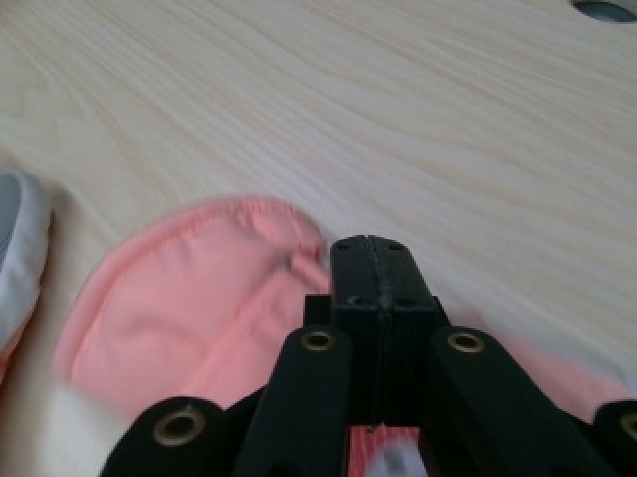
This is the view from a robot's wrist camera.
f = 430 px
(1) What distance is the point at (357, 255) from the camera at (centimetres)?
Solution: Somewhere near 11 cm.
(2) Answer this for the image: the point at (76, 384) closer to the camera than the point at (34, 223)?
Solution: Yep
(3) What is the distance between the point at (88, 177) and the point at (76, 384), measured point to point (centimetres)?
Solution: Roughly 10 cm in a straight line.
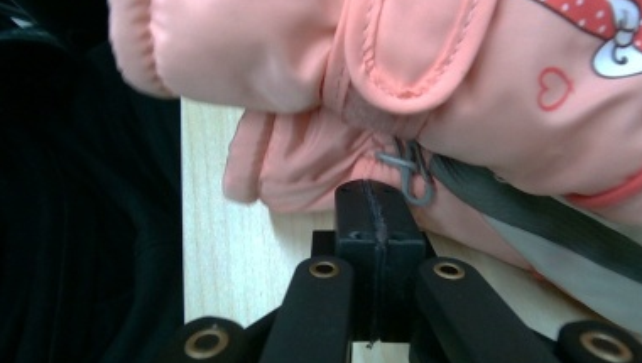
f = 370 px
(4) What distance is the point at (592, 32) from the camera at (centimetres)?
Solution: Somewhere near 8 cm.
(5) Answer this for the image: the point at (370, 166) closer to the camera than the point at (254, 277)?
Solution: Yep
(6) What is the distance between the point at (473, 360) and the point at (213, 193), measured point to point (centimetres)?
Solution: Roughly 12 cm in a straight line.
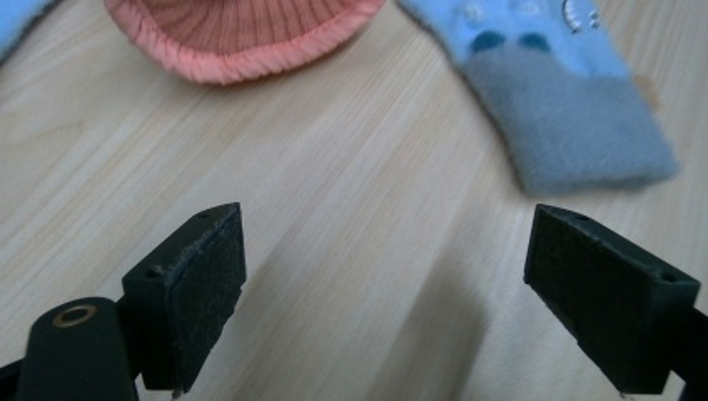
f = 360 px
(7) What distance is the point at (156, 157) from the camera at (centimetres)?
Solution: Somewhere near 13 cm.
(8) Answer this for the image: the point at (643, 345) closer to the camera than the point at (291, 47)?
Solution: Yep
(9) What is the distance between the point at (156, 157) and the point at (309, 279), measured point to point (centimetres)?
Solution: Roughly 7 cm in a straight line.
